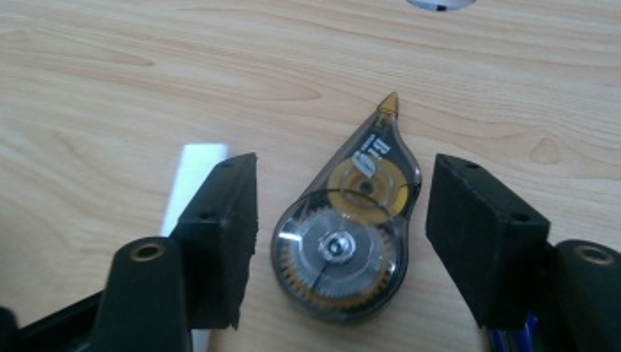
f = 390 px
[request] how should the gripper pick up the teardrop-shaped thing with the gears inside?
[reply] gently, by the sides of its plastic case
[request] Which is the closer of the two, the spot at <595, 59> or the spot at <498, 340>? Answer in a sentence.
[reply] I'd say the spot at <498, 340>.
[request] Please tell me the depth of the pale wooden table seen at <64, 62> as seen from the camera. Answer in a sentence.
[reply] I'd say 220 millimetres.
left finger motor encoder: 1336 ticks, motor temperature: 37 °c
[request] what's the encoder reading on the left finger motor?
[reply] 1336 ticks
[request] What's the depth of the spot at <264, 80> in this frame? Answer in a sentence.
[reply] The camera is 200 millimetres from the spot at <264, 80>.
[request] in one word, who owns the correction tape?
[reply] unknown
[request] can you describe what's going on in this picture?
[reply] a see-through correction tape dispenser with gears inside is lying on a light wood-grain surface, between two black gripper fingers. there's a white strip-like object partly hidden behind the left finger. a bit of something blue shows near the bottom right.
